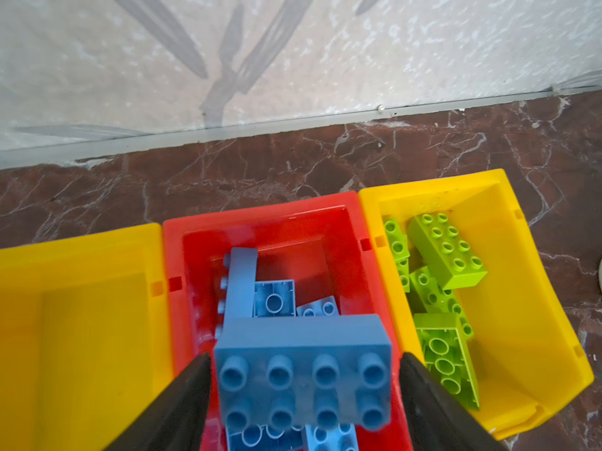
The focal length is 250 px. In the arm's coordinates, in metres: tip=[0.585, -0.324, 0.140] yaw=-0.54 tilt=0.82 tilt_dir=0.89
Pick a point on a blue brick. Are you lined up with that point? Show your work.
Blue brick: at (301, 374)
Spot straight below the gripper: (304, 366)
Offset right in the image: about -0.004 m
Offset up in the image: about 0.000 m
Image right, in the arm's axes = (cos(yaw), sin(yaw)) = (cos(-0.54), sin(-0.54)) = (0.858, -0.514)
Image up, in the arm's axes = (-sin(yaw), cos(yaw)) = (0.514, 0.858)
Move = offset right * image right + offset up * image up = -0.004 * (0.858, -0.514) + 0.000 * (0.514, 0.858) = (-0.003, 0.002) m
Goal = tip + move = (0.585, -0.324) + (-0.003, 0.002) = (0.582, -0.322) m
Distance to move = sqrt((-0.003)^2 + 0.002^2) = 0.004 m
Lined up (within 0.02 m)? 0.004 < 0.02, so yes
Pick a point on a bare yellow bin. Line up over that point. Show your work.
Bare yellow bin: at (61, 250)
Spot straight below the gripper: (304, 366)
Offset right in the image: about -0.122 m
Offset up in the image: about 0.048 m
Image right, in the arm's axes = (cos(yaw), sin(yaw)) = (cos(-0.54), sin(-0.54)) = (0.858, -0.514)
Image up, in the arm's axes = (-sin(yaw), cos(yaw)) = (0.514, 0.858)
Move = offset right * image right + offset up * image up = -0.122 * (0.858, -0.514) + 0.048 * (0.514, 0.858) = (-0.080, 0.104) m
Goal = tip + move = (0.585, -0.324) + (-0.080, 0.104) = (0.505, -0.220) m
Distance to move = sqrt((-0.080)^2 + 0.104^2) = 0.131 m
Lined up before the move (within 0.02 m)? 0.131 >= 0.02, so no
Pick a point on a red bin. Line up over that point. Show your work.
Red bin: at (257, 214)
Spot straight below the gripper: (304, 366)
Offset right in the image: about -0.022 m
Offset up in the image: about 0.072 m
Image right, in the arm's axes = (cos(yaw), sin(yaw)) = (cos(-0.54), sin(-0.54)) = (0.858, -0.514)
Image up, in the arm's axes = (-sin(yaw), cos(yaw)) = (0.514, 0.858)
Move = offset right * image right + offset up * image up = -0.022 * (0.858, -0.514) + 0.072 * (0.514, 0.858) = (0.018, 0.073) m
Goal = tip + move = (0.585, -0.324) + (0.018, 0.073) = (0.603, -0.251) m
Distance to move = sqrt(0.018^2 + 0.073^2) = 0.075 m
Lined up before the move (within 0.02 m)? 0.075 >= 0.02, so no
